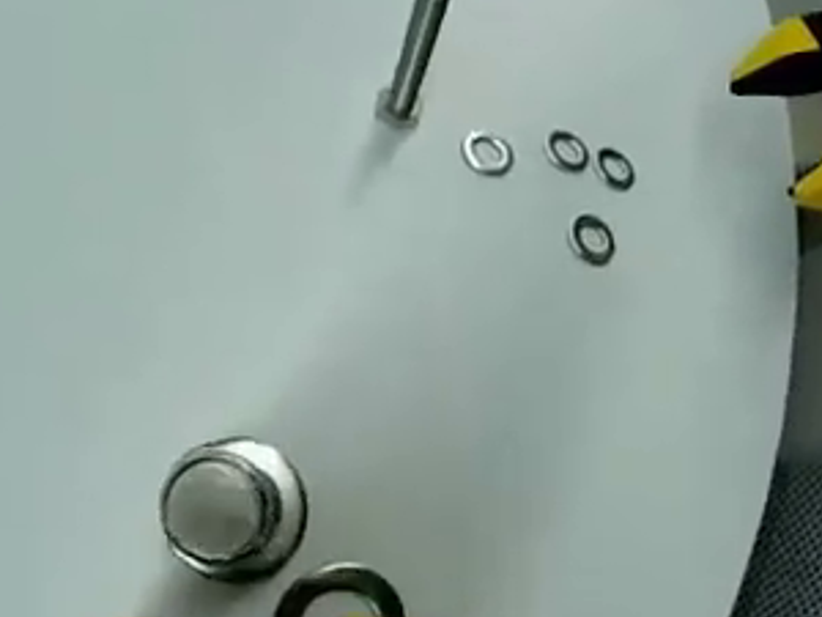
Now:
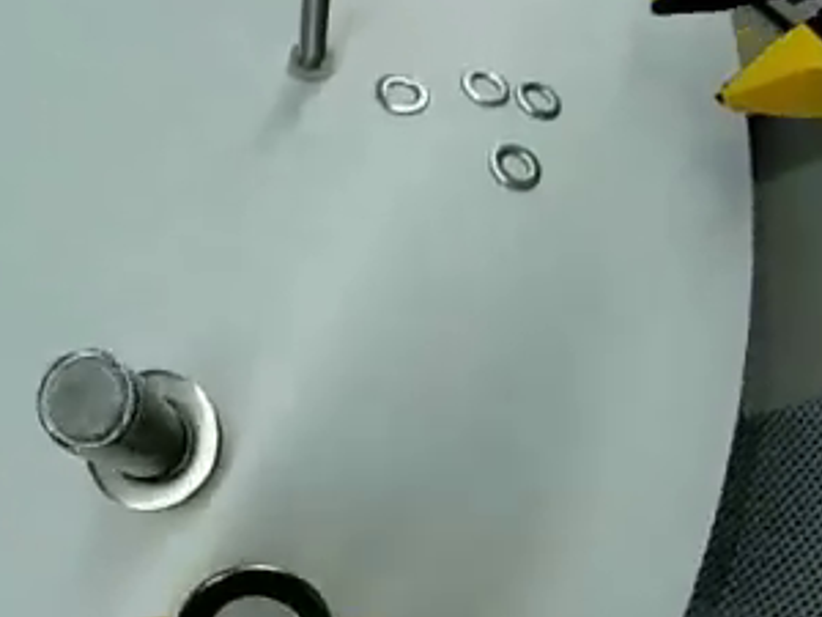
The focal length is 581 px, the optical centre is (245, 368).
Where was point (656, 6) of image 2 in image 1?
[734, 87]
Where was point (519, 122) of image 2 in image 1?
[595, 189]
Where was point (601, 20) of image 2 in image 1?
[671, 86]
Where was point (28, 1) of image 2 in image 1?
[93, 3]
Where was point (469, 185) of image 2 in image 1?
[549, 249]
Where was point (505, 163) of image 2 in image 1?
[581, 234]
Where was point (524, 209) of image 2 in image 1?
[597, 283]
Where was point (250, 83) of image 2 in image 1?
[334, 123]
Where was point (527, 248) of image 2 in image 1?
[598, 323]
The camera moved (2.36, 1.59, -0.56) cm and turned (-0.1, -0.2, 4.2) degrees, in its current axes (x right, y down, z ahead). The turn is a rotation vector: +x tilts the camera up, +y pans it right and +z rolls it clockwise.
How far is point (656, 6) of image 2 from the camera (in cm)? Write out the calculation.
Match in image 1: (734, 87)
Lens distortion: too large to triangulate
Depth ~ 15.4 cm
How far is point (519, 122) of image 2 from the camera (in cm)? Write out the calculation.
Match in image 1: (595, 189)
Lens distortion: too large to triangulate
Depth ~ 18.6 cm
